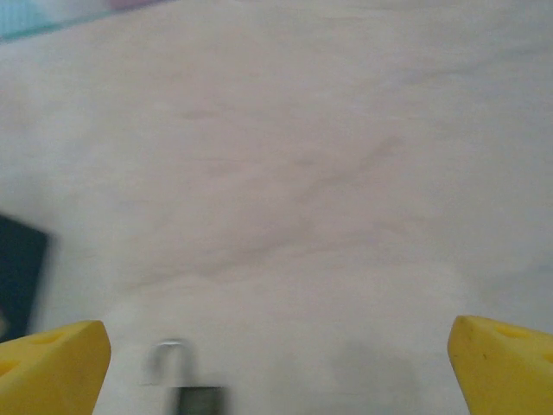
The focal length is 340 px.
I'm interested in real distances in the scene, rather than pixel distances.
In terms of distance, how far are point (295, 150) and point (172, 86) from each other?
0.510ft

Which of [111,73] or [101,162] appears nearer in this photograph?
[101,162]

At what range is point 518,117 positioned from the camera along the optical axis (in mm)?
250

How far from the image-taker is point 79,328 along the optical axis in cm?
8.4

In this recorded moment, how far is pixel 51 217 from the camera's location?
0.305m

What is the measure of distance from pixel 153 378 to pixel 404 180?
225 millimetres

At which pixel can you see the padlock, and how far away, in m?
(186, 380), 0.224 m

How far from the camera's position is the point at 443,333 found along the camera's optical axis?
8.03 inches

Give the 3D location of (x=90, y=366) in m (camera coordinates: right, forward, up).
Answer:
(-0.047, 0.086, -0.040)

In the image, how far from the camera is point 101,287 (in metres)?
0.266

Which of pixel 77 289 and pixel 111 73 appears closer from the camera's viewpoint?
pixel 77 289

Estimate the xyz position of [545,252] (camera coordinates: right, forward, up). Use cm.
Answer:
(17.1, 21.0, -2.7)

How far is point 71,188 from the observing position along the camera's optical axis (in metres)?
0.314

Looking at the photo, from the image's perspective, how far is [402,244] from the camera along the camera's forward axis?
231mm

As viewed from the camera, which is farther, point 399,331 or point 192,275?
point 192,275

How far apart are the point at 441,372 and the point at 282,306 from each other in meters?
0.102

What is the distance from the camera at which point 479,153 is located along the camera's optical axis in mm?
246

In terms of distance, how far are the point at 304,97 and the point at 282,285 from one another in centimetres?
16.7
